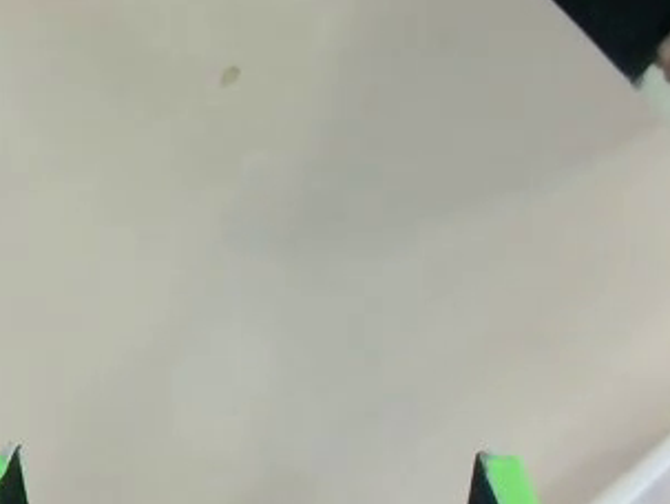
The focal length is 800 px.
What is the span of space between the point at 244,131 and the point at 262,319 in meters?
0.128

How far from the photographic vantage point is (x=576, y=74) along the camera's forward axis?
0.572m

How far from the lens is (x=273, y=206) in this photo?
0.514m

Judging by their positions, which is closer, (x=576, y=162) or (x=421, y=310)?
(x=421, y=310)

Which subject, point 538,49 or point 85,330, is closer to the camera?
point 85,330

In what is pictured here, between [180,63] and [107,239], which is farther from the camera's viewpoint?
[180,63]

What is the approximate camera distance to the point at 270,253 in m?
0.506

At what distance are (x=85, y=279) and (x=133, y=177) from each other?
0.075 m

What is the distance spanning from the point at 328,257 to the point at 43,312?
184 millimetres

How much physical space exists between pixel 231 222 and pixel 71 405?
0.503 feet

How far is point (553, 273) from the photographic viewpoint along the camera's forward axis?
52.3 centimetres

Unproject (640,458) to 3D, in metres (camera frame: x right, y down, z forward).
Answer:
(0.205, 0.134, 0.494)

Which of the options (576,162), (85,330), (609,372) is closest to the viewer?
(85,330)

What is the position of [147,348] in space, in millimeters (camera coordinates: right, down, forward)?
(-114, 59, 479)

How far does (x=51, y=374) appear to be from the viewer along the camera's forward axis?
0.466 meters

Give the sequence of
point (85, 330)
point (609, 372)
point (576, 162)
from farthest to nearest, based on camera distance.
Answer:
point (576, 162) > point (609, 372) > point (85, 330)

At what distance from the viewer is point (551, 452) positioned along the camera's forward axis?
489 millimetres

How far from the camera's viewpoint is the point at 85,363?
47.1cm

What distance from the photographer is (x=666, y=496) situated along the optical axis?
1.608 ft

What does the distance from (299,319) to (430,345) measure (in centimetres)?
8.4

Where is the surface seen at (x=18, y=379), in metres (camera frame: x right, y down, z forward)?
(-0.193, 0.080, 0.463)

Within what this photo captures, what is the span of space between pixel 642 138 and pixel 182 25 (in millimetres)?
345

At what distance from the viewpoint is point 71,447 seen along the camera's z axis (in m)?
0.455
